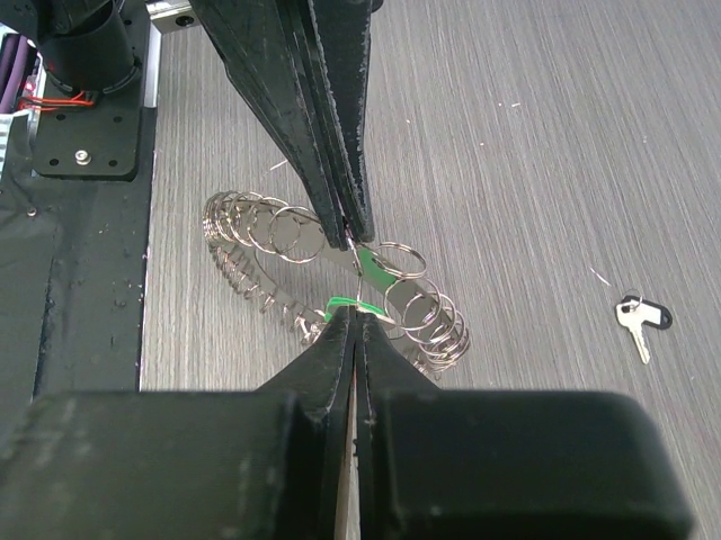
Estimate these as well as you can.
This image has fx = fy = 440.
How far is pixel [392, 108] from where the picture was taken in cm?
40.4

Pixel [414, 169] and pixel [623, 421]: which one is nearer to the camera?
pixel [623, 421]

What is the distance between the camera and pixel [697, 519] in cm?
32.8

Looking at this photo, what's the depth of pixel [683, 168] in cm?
44.8

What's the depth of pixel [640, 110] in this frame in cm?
46.5

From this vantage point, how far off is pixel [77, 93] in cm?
33.5

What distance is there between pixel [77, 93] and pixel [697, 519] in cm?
57.0

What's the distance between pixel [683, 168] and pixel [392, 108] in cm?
30.8

